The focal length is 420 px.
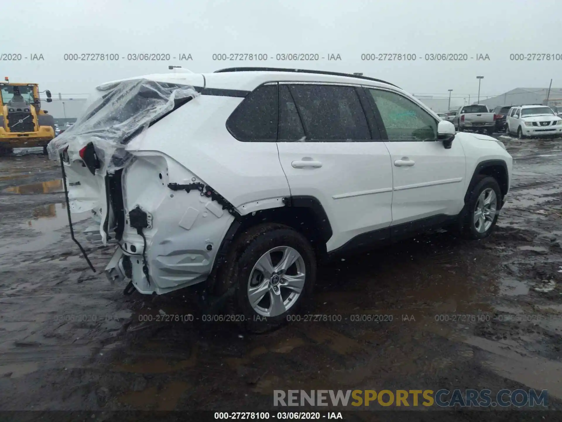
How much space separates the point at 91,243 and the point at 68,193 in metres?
2.18

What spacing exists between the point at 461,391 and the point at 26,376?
9.13 ft

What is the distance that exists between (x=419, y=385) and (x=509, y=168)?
3.66 metres

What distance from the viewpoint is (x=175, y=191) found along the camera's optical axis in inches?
104

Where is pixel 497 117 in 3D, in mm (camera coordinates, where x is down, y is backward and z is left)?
(-5484, -24469, -12710)

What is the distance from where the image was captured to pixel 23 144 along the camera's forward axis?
18.0 m

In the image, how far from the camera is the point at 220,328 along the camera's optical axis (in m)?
3.29

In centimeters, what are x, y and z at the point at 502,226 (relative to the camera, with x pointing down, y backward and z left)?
(21, -575, -306)

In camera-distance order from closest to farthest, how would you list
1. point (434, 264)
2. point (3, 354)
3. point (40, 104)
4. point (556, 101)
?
point (3, 354) < point (434, 264) < point (40, 104) < point (556, 101)

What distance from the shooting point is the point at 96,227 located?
339cm

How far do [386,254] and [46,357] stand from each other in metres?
3.49

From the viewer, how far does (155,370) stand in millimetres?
2791

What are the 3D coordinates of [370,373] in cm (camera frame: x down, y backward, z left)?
(107, -273, -59)

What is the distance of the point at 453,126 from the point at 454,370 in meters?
2.60

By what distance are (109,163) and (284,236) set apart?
4.31ft

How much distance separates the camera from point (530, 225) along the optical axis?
573cm

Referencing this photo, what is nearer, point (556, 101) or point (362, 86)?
point (362, 86)

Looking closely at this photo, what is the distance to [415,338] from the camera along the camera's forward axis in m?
3.12

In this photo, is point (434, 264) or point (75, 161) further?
point (434, 264)

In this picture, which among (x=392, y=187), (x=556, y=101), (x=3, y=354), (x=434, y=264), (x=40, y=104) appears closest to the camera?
(x=3, y=354)

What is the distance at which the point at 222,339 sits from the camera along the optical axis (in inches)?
124

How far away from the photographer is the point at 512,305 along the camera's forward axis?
3.56 metres

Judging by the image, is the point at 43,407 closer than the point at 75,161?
Yes
